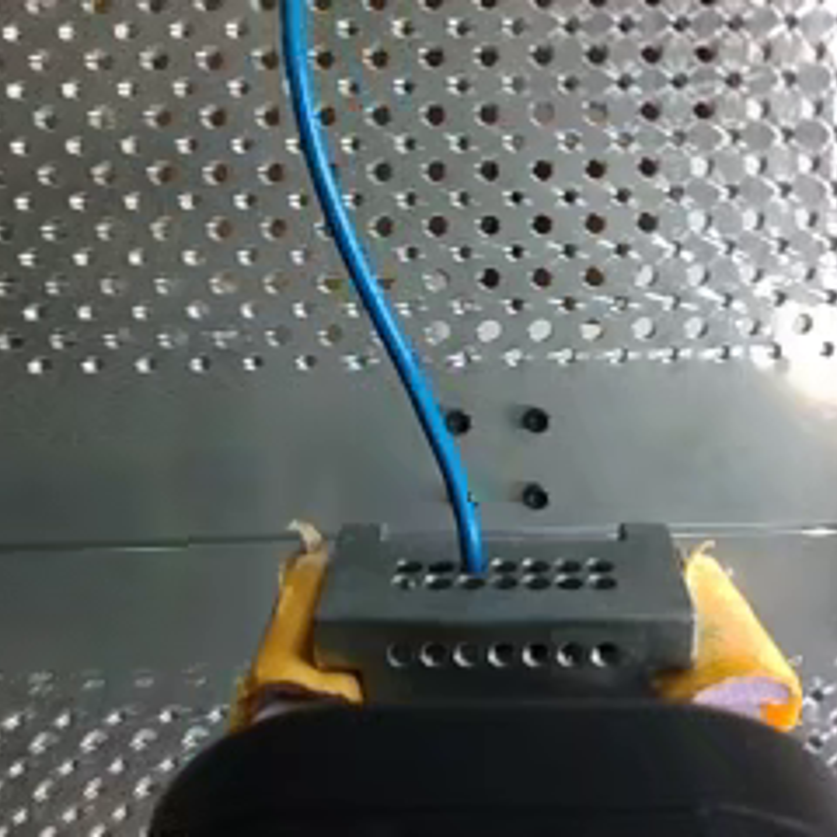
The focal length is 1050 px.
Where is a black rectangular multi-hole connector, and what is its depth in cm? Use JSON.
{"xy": [570, 622], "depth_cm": 10.9}
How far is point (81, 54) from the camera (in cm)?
38.1
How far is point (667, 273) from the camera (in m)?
0.399
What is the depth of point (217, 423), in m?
0.403
